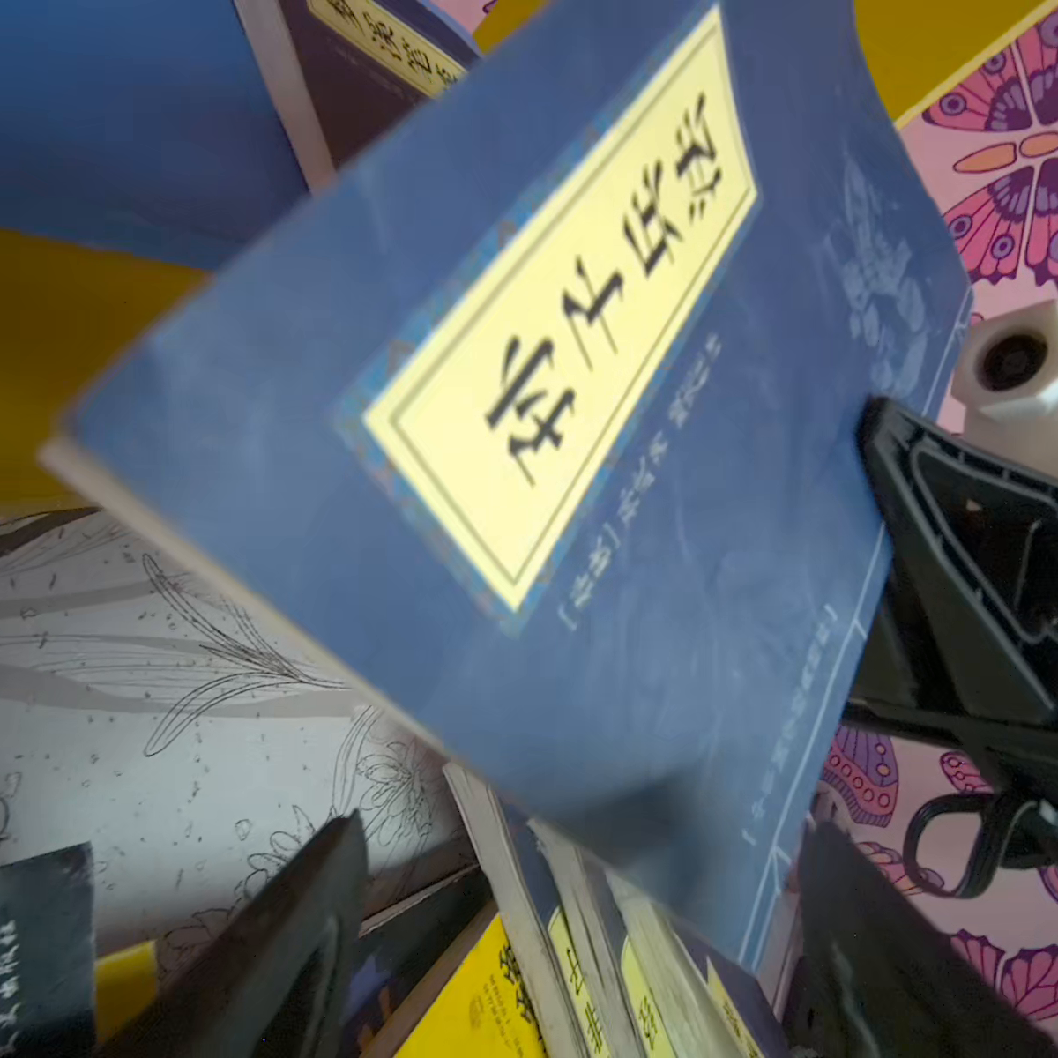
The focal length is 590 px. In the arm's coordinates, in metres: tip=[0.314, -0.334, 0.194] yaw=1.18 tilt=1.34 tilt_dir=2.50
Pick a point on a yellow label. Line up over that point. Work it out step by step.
Yellow label: pixel (498, 416)
Going straight down, the gripper lands at: (574, 859)
Offset right in the picture ≈ -0.051 m
Offset up in the picture ≈ 0.027 m
Picture right, in the arm's axes = (cos(yaw), sin(yaw)) = (cos(1.18), sin(1.18)) = (0.381, 0.925)
Picture up, in the arm's axes = (-sin(yaw), cos(yaw)) = (-0.925, 0.381)
Move = offset right · picture right + offset up · picture up = -0.051 · (0.381, 0.925) + 0.027 · (-0.925, 0.381) = (-0.044, -0.037) m
Target = tip + move = (0.314, -0.334) + (-0.044, -0.037) = (0.270, -0.371) m
Distance to move = √((-0.044)² + (-0.037)²) = 0.057 m
Lined up before moving (within 0.02 m)? 0.057 ≥ 0.02, so no
